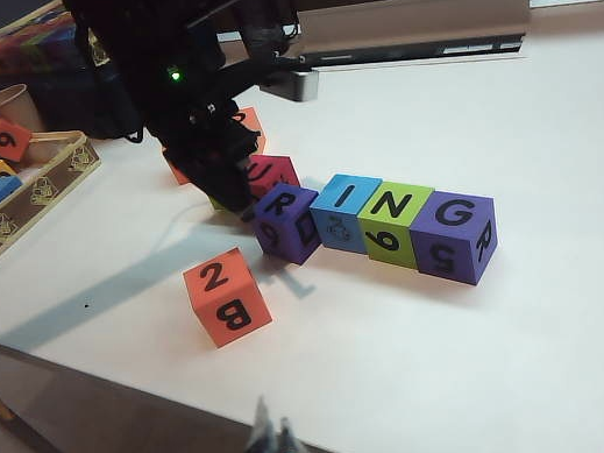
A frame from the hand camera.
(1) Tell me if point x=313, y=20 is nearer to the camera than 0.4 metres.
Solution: No.
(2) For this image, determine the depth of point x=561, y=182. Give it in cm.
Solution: Approximately 46.9 centimetres.
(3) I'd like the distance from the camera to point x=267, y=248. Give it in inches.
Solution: That's 19.9 inches.
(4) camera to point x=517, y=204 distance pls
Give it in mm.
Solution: Close to 464 millimetres.
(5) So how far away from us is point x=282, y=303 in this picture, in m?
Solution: 0.458 metres.
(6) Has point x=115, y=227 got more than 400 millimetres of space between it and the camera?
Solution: Yes.
